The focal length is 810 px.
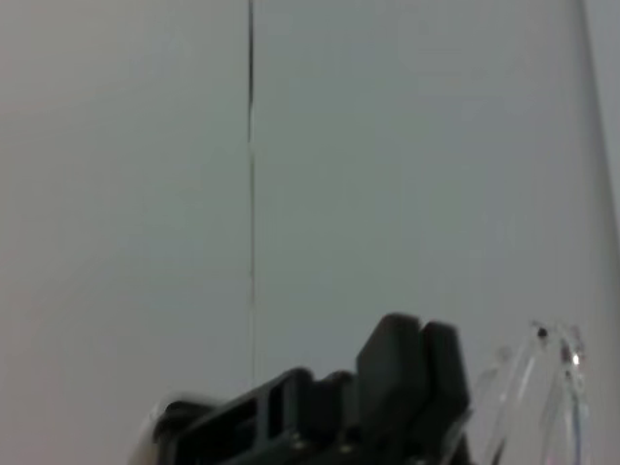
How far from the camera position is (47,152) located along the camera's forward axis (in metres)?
0.722

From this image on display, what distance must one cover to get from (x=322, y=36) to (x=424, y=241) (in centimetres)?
22.1

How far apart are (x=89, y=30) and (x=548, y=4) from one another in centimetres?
45.8

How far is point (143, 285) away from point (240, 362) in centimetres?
10.9

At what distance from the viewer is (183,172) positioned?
73.9 cm

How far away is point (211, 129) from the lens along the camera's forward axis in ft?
2.467

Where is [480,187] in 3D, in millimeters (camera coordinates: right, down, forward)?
(165, -44, 790)

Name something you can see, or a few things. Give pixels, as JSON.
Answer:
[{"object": "glasses", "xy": [548, 445]}]

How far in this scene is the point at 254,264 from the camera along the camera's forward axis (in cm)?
73.5

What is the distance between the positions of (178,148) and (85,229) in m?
0.110

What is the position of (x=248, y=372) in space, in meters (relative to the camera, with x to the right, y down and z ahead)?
(-0.054, 0.124, 0.716)

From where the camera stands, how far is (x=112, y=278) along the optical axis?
0.710 m

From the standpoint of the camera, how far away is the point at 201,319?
2.354 ft

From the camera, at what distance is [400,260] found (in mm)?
762

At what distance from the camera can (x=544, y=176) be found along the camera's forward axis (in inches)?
31.69
